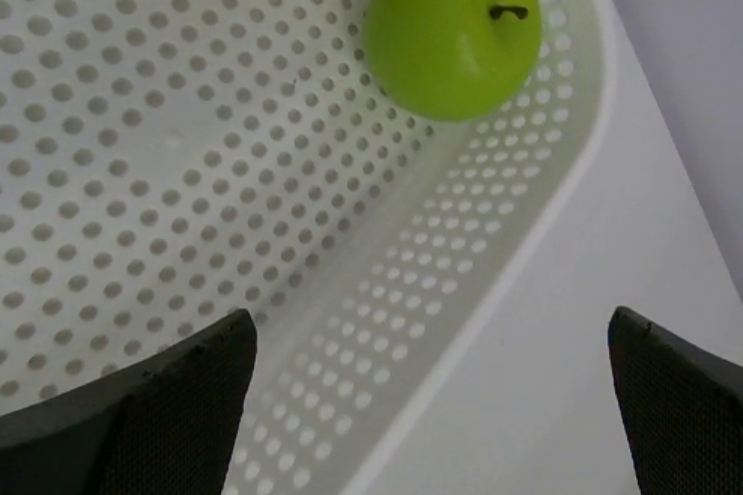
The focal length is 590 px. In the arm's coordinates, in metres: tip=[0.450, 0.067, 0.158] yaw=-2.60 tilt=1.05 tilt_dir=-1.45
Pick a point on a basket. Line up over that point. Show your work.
Basket: pixel (182, 151)
Spot straight below the gripper: (251, 294)
Gap right in the picture: about -0.030 m
Gap up in the picture: about 0.059 m
Picture right, in the arm's axes = (cos(yaw), sin(yaw)) = (cos(-2.60), sin(-2.60)) = (-0.857, -0.516)
Picture up, in the arm's axes = (-sin(yaw), cos(yaw)) = (0.516, -0.857)
Move = gap right * picture right + gap up * picture up = -0.030 * (-0.857, -0.516) + 0.059 * (0.516, -0.857) = (0.056, -0.035) m
Target = tip + move = (0.450, 0.067) + (0.056, -0.035) = (0.506, 0.032) m
Distance to move = sqrt(0.056^2 + (-0.035)^2) = 0.066 m
Lined up to begin with (within 0.02 m)? 0.066 >= 0.02, so no
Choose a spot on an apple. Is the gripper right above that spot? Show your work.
Apple: pixel (453, 21)
Spot straight below the gripper: (251, 294)
Gap right in the picture: about 0.061 m
Gap up in the picture: about 0.114 m
Picture right, in the arm's axes = (cos(yaw), sin(yaw)) = (cos(-2.60), sin(-2.60)) = (-0.857, -0.516)
Picture up, in the arm's axes = (-sin(yaw), cos(yaw)) = (0.516, -0.857)
Move = gap right * picture right + gap up * picture up = 0.061 * (-0.857, -0.516) + 0.114 * (0.516, -0.857) = (0.007, -0.129) m
Target = tip + move = (0.450, 0.067) + (0.007, -0.129) = (0.457, -0.062) m
Distance to move = sqrt(0.007^2 + (-0.129)^2) = 0.129 m
Lined up (within 0.02 m)? 0.129 >= 0.02, so no
